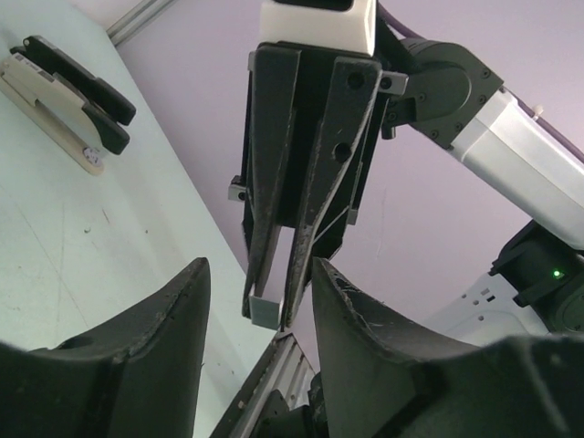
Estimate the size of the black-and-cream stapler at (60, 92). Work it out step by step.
Physical span ≈ 17.5 cm
Endpoints: (13, 47), (122, 150)
Apparent span = √((122 − 13)² + (150 − 47)²) = 150 px
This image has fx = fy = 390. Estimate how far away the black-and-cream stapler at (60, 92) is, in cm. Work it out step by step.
Distance = focal length × physical span / apparent span = 390 × 17.5 / 150 = 45.5 cm
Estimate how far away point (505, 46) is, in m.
0.674
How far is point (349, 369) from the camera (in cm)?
7.9
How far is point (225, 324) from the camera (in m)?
0.575
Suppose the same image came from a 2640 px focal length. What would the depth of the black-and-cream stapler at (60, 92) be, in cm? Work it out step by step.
Distance = focal length × physical span / apparent span = 2640 × 17.5 / 150 = 308.0 cm
